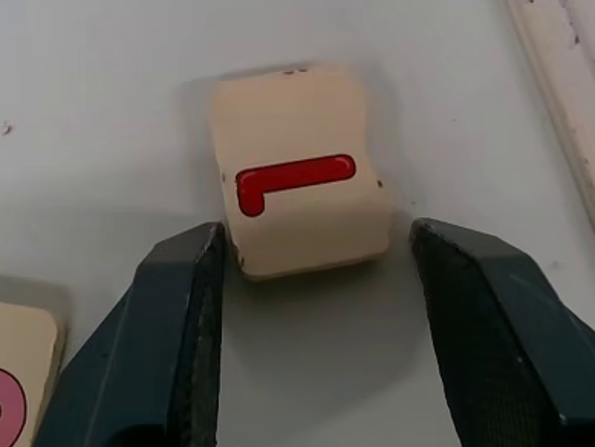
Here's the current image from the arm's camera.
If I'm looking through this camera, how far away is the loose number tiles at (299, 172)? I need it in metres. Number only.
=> 0.102
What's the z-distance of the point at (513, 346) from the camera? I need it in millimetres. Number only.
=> 67
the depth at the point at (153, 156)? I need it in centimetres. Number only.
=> 10.7
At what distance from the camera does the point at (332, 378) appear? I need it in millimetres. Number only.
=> 100
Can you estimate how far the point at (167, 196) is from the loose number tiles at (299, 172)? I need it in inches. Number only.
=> 0.9
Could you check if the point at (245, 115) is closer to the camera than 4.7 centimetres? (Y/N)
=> N
